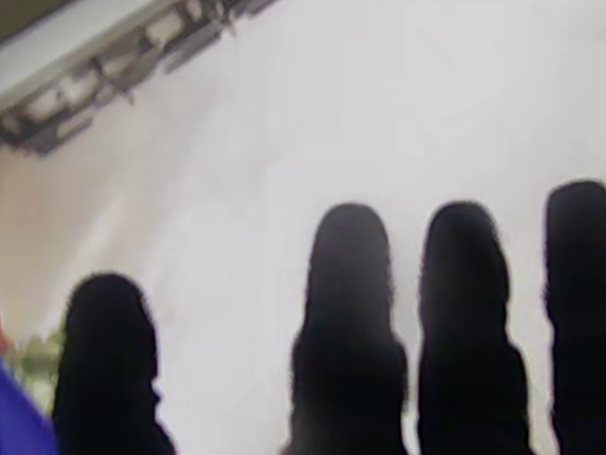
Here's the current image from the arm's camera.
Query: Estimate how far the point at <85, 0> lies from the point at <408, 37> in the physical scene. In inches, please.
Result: About 8.7 inches
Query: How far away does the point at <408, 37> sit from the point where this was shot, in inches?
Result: About 18.0 inches
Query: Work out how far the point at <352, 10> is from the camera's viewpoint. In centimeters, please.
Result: About 46.0 centimeters
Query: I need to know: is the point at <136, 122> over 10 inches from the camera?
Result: Yes
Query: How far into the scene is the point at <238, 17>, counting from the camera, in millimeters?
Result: About 464 millimeters
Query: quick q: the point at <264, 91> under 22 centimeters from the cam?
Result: No
